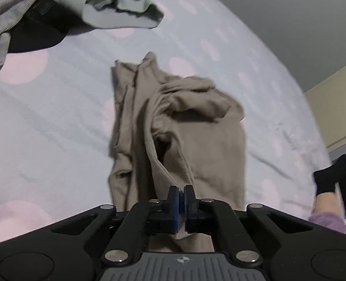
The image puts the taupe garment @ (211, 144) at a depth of twenty-nine centimetres.
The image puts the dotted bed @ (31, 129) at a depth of eighteen centimetres.
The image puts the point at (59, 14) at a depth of twenty-two centimetres.
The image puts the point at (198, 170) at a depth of twenty-six centimetres.
